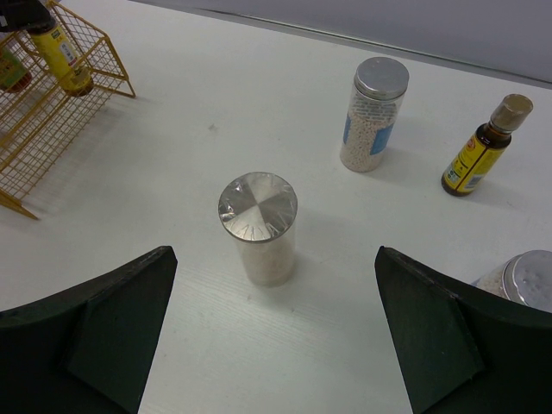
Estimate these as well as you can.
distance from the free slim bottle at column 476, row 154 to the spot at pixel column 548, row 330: 387 mm
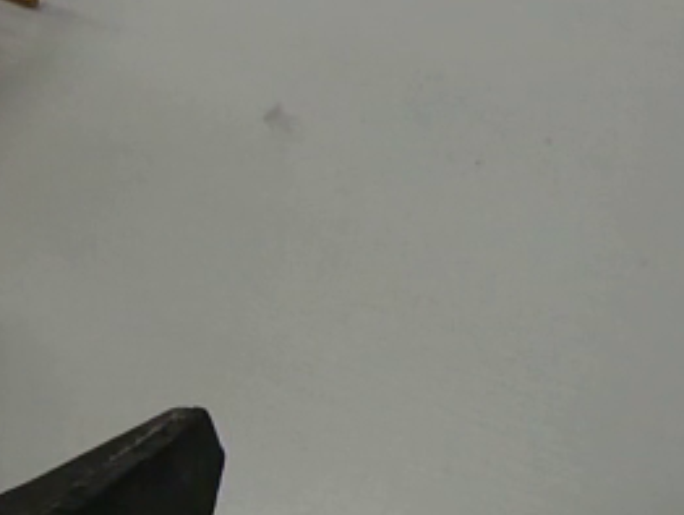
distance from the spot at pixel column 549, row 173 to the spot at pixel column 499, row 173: 25 mm
